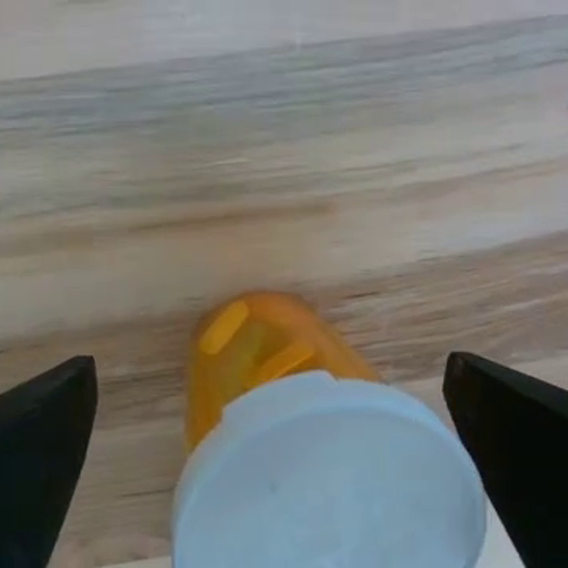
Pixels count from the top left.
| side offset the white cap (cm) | 0.3 right |
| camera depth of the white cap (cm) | 6.3 |
